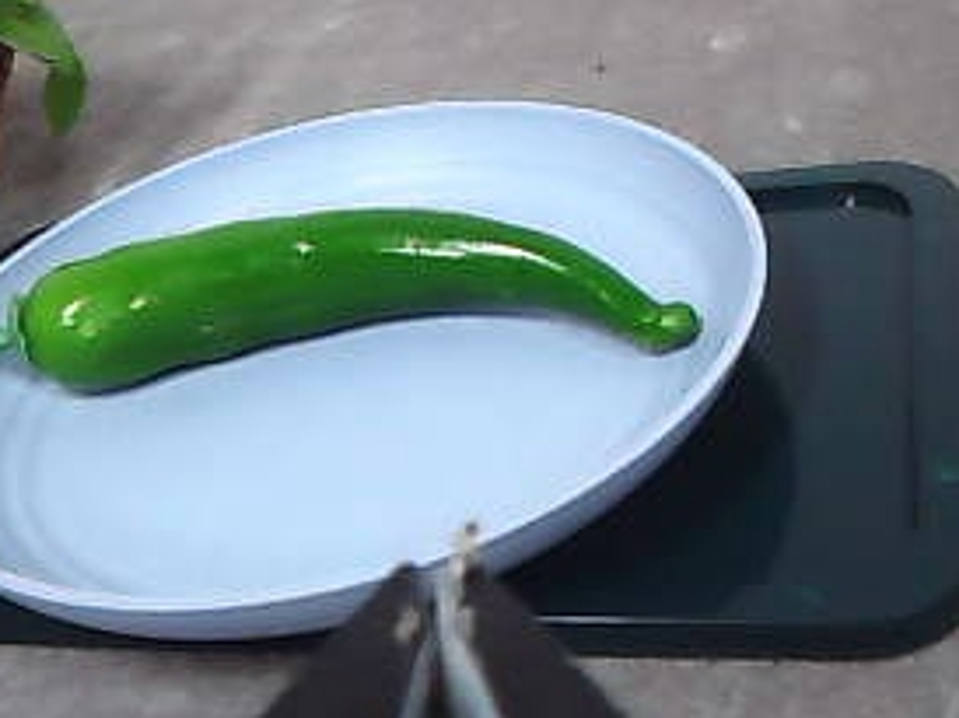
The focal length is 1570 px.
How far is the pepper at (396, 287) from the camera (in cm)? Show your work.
Physical span ≈ 14.3 cm
Edges: (13, 315), (617, 271)
Span in pixels = sqrt((617 - 13)^2 + (315 - 271)^2) = 606 px
Depth = focal length * physical span / span in pixels = 1570 * 14.3 / 606 = 37.0 cm
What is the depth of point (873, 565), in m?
0.29
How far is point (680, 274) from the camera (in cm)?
36.3
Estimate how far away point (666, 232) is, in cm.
37.3
